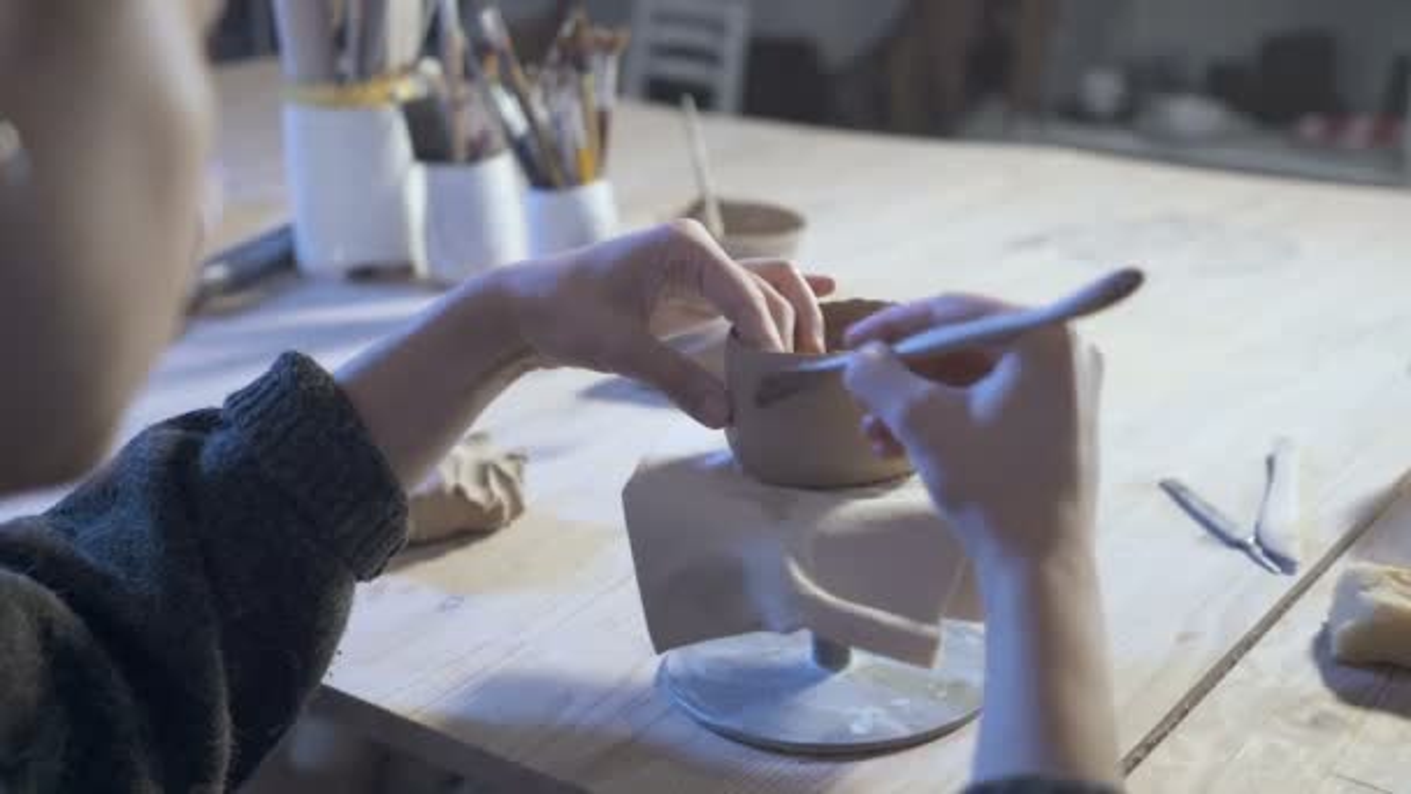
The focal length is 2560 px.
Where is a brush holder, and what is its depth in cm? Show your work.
Pixel: (353, 189)
Endpoints: (328, 107), (377, 265)
Span in pixels = √((377 - 328)² + (265 - 107)²) = 165 px
True span ≈ 11.9 cm
Distance from the camera = focal length · true span / span in pixels = 2560 · 11.9 / 165 = 184.6 cm
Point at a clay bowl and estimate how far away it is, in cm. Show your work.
Pixel: (804, 419)
Endpoints: (732, 333), (843, 486)
Span in pixels = √((843 - 732)² + (486 - 333)²) = 189 px
True span ≈ 9.2 cm
Distance from the camera = focal length · true span / span in pixels = 2560 · 9.2 / 189 = 124.6 cm
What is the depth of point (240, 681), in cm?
123.6
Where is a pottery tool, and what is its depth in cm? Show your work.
Pixel: (964, 333)
Endpoints: (755, 398), (1140, 282)
Span in pixels = √((1140 - 755)² + (398 - 282)²) = 402 px
True span ≈ 17.6 cm
Distance from the camera = focal length · true span / span in pixels = 2560 · 17.6 / 402 = 112.1 cm
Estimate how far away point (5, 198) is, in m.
0.913
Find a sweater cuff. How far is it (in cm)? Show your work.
Pixel: (323, 460)
Endpoints: (265, 374), (388, 558)
Span in pixels = √((388 - 265)² + (558 - 374)²) = 221 px
True span ≈ 10.9 cm
Distance from the camera = focal length · true span / span in pixels = 2560 · 10.9 / 221 = 126.3 cm
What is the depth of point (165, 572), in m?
1.220
